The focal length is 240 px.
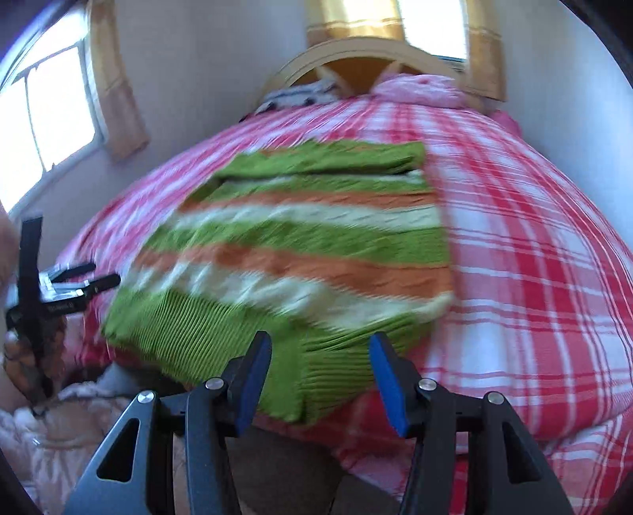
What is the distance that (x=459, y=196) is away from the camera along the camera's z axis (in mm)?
272

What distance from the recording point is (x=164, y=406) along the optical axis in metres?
0.057

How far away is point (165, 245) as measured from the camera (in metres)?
0.285

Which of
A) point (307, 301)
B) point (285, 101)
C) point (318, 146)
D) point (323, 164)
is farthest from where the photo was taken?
point (285, 101)

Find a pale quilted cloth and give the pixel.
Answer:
[52,432]

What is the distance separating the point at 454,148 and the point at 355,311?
475mm

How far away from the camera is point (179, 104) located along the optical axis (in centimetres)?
140.6

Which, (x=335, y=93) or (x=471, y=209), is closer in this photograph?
(x=471, y=209)

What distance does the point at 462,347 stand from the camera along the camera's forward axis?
0.466 ft

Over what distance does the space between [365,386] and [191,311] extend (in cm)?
16.2

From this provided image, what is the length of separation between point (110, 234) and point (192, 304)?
1.359 ft

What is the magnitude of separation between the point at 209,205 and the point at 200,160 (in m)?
0.453

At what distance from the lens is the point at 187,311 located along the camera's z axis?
20.1 centimetres

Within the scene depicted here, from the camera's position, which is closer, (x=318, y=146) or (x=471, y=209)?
(x=471, y=209)

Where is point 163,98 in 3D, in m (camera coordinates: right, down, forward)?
(-1.208, -1.363, 1.238)

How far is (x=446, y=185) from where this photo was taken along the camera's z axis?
296 mm

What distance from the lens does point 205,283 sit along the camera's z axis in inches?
8.49

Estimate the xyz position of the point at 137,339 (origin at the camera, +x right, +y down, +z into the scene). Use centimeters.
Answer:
(-18.9, 6.9, 19.6)
